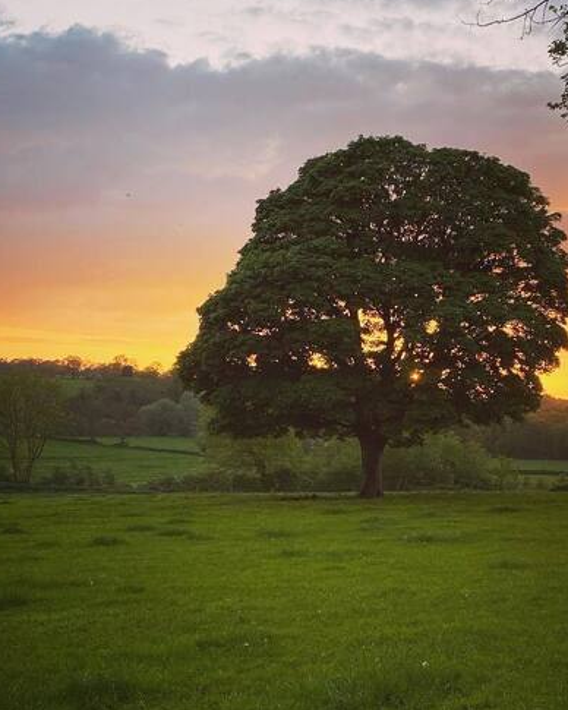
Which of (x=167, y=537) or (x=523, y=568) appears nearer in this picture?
(x=523, y=568)

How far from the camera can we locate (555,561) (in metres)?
19.8

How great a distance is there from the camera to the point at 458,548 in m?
22.2

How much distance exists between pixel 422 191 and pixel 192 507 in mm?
19100

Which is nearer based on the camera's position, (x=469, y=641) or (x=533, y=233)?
(x=469, y=641)

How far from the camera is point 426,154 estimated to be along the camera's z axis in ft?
132

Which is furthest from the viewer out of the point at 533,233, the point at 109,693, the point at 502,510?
the point at 533,233

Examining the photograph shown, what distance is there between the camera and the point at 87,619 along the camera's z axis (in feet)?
49.1

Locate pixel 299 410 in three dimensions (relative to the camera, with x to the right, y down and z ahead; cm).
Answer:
(84, 271, 3803)

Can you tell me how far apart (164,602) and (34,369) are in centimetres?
6758

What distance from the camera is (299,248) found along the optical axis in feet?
123

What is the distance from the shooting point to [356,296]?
36854 mm

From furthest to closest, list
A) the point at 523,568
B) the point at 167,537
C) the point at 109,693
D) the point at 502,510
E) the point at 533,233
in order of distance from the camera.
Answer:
the point at 533,233
the point at 502,510
the point at 167,537
the point at 523,568
the point at 109,693

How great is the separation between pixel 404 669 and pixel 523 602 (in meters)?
5.46

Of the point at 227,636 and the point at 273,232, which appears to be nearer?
the point at 227,636

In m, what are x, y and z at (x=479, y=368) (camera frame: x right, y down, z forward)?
(9.41, 0.65, 37.21)

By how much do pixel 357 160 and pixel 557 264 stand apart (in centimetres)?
1136

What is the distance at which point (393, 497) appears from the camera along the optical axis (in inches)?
1612

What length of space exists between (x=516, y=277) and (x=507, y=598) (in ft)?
85.5

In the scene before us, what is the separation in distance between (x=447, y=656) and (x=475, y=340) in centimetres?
2519

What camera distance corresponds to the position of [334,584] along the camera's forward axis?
57.4 feet

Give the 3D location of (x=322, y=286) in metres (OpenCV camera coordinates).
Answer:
(1.91, -3.13, 37.10)

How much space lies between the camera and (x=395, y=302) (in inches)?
1446
